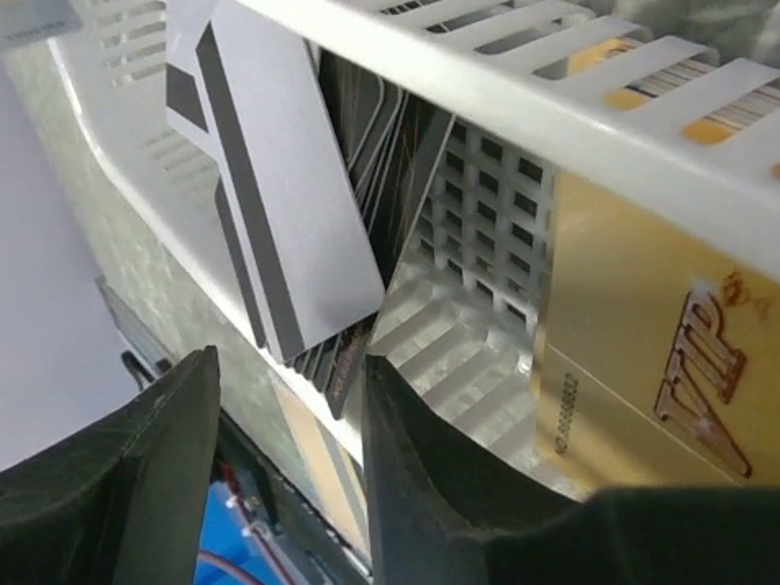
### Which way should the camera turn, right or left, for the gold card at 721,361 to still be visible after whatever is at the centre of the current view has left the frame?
Right.

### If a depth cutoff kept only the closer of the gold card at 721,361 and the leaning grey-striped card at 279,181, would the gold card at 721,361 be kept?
Yes.

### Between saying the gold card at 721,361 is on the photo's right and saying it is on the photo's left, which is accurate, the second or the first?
The first.

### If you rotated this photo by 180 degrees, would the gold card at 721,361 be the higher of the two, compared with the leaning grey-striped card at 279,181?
Yes.

